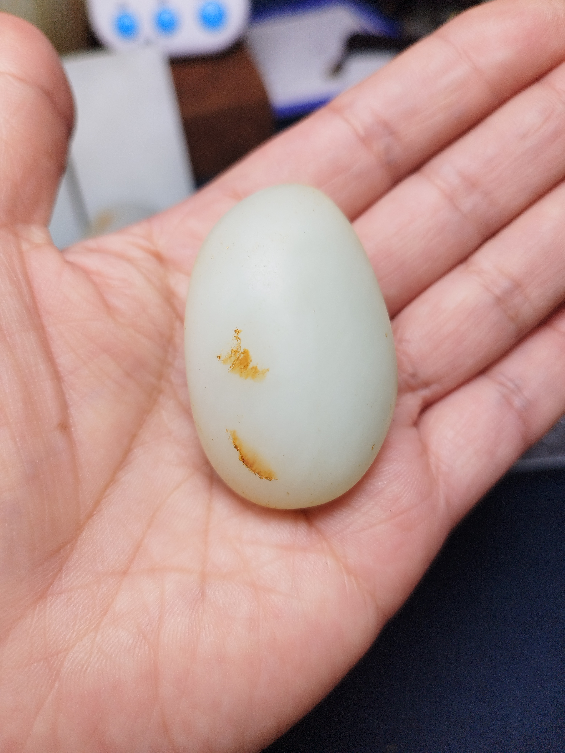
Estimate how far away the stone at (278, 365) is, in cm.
10.6
